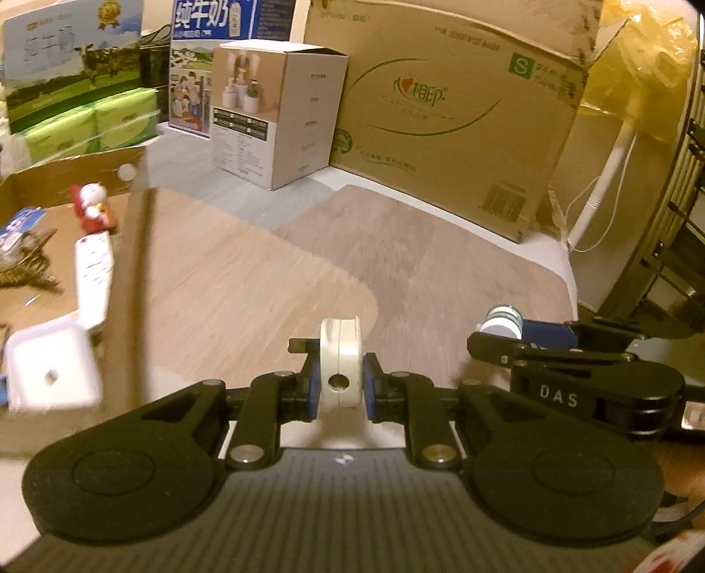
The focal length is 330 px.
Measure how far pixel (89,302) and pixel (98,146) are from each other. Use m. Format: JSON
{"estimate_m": 0.363}

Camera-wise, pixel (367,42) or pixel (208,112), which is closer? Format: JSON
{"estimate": "pixel (367,42)"}

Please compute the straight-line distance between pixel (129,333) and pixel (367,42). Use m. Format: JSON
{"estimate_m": 0.433}

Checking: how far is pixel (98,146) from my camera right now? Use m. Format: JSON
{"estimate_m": 0.391}

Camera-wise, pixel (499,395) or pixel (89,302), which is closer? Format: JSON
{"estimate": "pixel (499,395)"}

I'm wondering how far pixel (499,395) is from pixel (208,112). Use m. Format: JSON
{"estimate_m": 0.582}

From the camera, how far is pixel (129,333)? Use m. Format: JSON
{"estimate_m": 0.195}

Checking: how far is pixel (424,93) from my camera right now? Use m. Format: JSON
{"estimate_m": 0.370}

